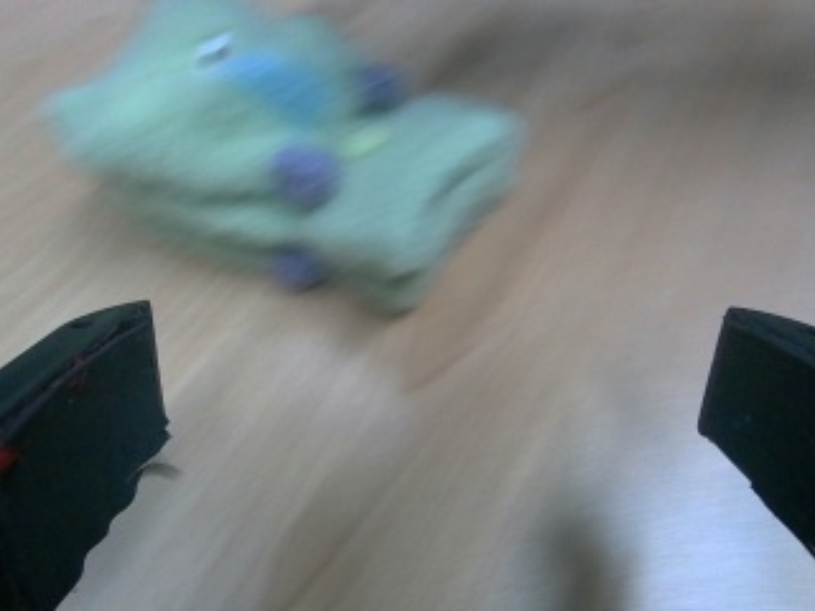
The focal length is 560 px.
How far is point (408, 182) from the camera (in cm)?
14.2
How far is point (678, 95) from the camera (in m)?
0.200
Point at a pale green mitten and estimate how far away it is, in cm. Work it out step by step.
Location: (261, 146)
Edges: (116, 63), (462, 236)
Size in the image = √((462 - 116)² + (236 - 63)²) = 387 px
Physical size ≈ 10.3 cm
Depth = focal length · physical size / size in the image = 560 · 10.3 / 387 = 14.9 cm
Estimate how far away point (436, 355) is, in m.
0.144
